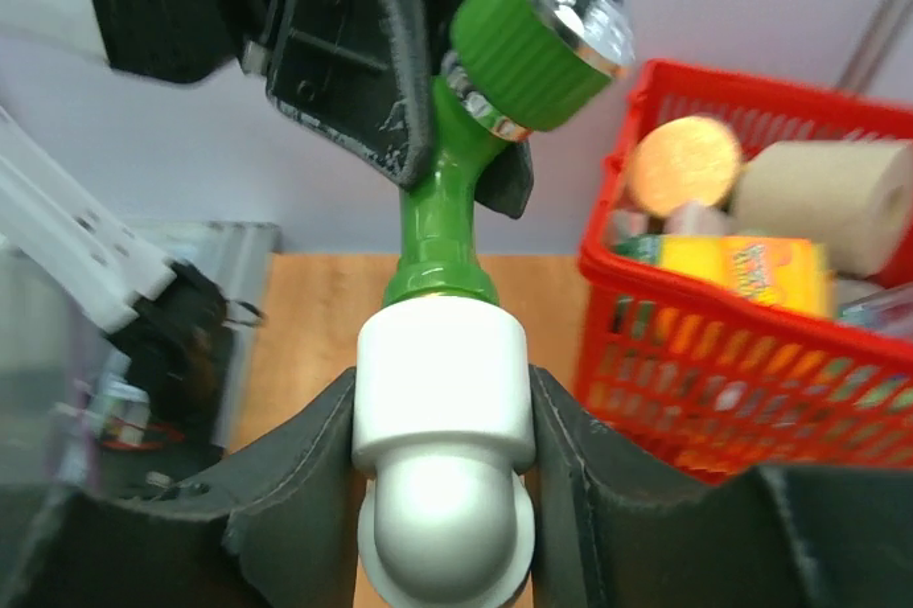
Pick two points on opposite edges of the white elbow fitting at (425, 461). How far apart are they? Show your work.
True size ≈ 3.4 cm
Edges: (354, 461), (531, 461)
Size in the image = 531 − 354 = 177 px
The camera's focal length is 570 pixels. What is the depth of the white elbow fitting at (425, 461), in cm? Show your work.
Distance from the camera = focal length × true size / size in the image = 570 × 3.4 / 177 = 10.9 cm
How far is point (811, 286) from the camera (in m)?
0.367
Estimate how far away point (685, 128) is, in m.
0.586
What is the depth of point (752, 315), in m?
0.342
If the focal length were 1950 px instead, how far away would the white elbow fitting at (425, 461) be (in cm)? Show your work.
Distance from the camera = focal length × true size / size in the image = 1950 × 3.4 / 177 = 37.5 cm
